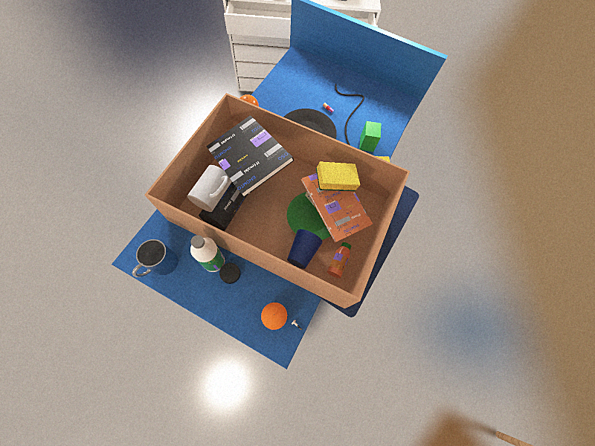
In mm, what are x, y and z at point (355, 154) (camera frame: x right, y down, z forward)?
(173, -202, 849)

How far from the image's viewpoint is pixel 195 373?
1.363 metres

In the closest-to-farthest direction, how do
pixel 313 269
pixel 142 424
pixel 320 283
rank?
1. pixel 320 283
2. pixel 313 269
3. pixel 142 424

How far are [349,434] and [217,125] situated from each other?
1421mm

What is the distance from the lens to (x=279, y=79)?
1.149m

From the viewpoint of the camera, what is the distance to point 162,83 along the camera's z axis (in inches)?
80.11

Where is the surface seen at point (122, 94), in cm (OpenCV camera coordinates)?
(-120.7, -88.4, 197.5)

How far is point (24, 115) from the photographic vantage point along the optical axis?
186.2 cm

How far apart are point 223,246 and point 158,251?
7.51 inches

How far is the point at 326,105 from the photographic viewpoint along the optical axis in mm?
1094

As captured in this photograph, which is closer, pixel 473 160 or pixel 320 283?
pixel 320 283

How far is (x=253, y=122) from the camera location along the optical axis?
0.842m

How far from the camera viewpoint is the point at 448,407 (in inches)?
53.95

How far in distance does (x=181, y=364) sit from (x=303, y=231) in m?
1.039

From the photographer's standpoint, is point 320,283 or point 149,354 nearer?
point 320,283

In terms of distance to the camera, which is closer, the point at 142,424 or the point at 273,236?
the point at 273,236

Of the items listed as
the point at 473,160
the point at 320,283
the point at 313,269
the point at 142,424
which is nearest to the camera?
the point at 320,283

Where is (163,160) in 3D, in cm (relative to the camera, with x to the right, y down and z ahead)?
(-83.6, -38.9, 179.5)

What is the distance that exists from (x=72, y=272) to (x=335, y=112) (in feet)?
5.075

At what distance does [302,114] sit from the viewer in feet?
3.509

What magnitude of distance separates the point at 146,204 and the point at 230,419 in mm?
1218

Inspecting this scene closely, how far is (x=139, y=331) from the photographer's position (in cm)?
141.8

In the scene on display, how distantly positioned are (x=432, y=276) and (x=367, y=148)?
37.88 inches
